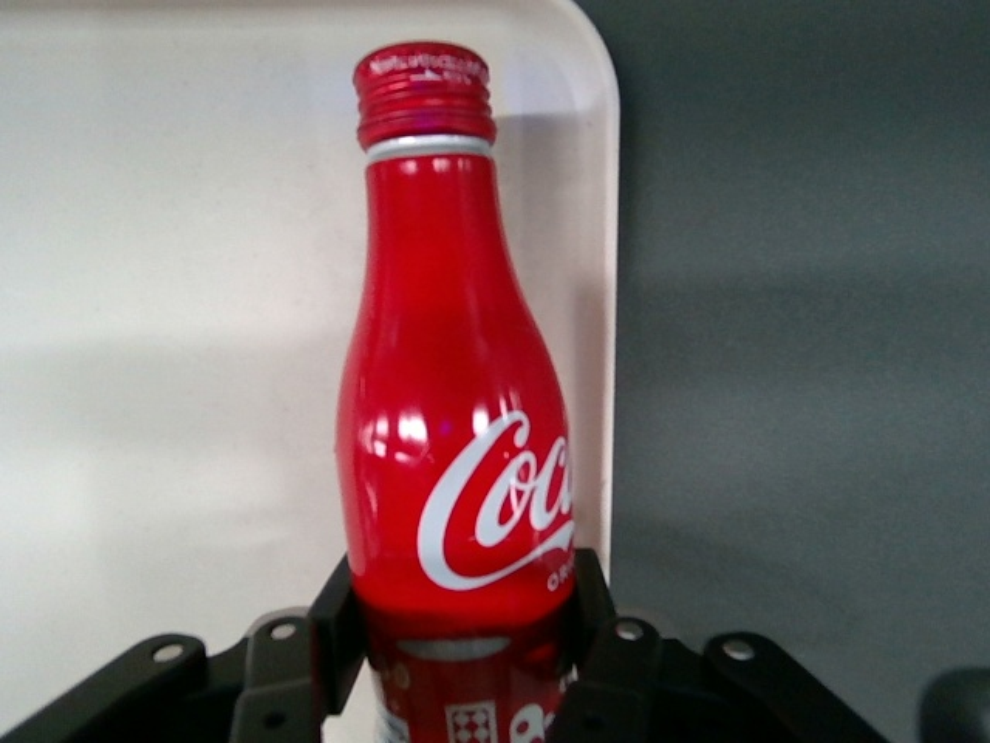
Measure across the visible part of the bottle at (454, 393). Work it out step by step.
Actual size ~ 4.4 cm
Edge pixels: (340, 403), (557, 385)
Apparent size = sqrt((557 - 340)**2 + (403 - 385)**2) = 218 px
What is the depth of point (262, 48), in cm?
15.8
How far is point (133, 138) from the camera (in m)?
0.162
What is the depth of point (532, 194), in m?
0.163
